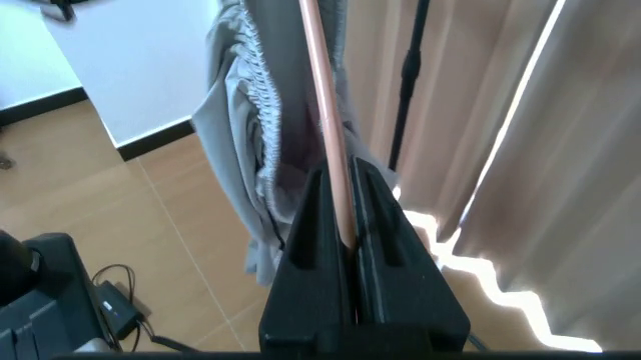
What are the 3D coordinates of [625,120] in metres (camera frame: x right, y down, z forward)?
(0.582, -0.114, 0.609)

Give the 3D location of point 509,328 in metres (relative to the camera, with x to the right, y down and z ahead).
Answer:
(0.593, 0.461, 0.999)

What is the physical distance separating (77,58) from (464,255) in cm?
173.5

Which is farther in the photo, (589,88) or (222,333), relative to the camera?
(222,333)

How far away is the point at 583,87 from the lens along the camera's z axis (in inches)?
24.75

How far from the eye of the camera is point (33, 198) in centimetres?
153.5

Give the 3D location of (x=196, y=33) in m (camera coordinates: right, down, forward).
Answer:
(-0.611, -0.741, 1.621)

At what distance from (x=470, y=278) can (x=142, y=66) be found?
168.0 centimetres

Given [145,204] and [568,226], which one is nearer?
[568,226]

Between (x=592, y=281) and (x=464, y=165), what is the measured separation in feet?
1.454

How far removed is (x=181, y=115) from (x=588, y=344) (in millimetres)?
1969

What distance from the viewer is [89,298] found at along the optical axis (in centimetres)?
42.5

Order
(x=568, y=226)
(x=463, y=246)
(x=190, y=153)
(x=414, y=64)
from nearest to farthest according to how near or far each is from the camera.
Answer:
(x=414, y=64) < (x=568, y=226) < (x=463, y=246) < (x=190, y=153)

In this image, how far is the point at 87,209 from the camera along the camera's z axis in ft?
4.777

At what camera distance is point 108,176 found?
62.40 inches

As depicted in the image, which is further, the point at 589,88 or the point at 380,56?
the point at 380,56

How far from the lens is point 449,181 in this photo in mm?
1032

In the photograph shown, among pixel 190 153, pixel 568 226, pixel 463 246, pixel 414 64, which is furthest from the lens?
pixel 190 153

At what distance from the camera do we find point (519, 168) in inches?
32.34

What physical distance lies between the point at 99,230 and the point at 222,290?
25.91 inches

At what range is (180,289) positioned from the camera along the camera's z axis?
3.836 feet

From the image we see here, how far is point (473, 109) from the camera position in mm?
831
